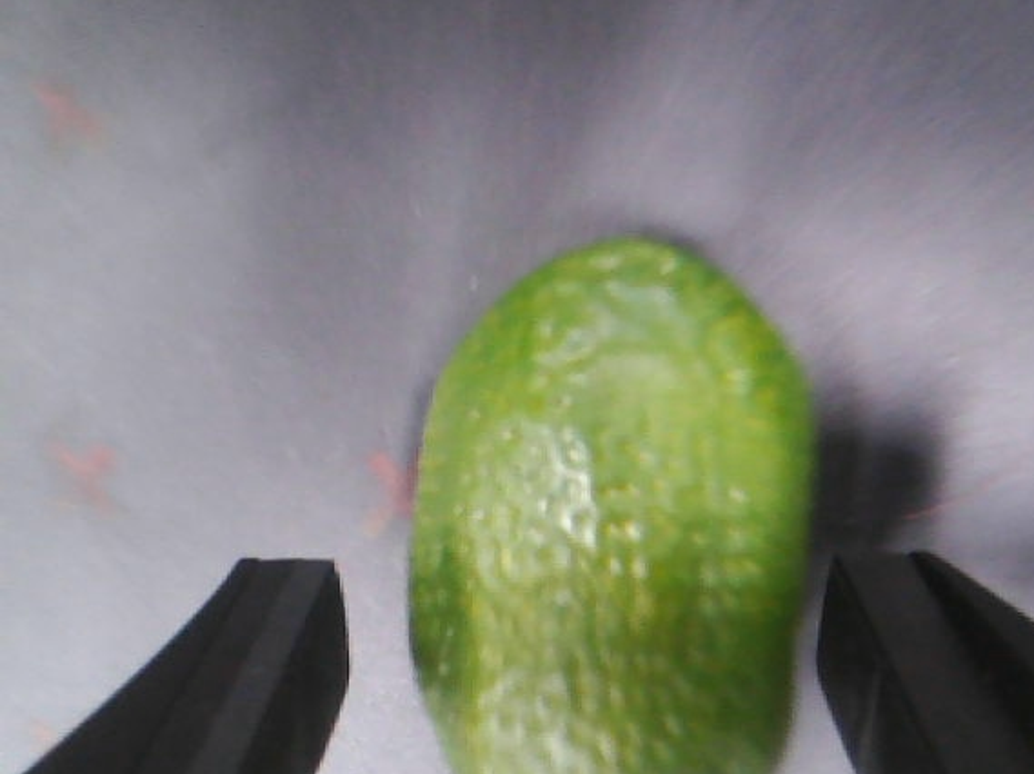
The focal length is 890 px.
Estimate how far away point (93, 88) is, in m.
0.14
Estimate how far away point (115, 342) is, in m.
0.15
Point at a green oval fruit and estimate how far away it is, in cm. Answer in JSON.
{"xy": [615, 493], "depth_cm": 9.9}
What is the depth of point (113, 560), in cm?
15.5
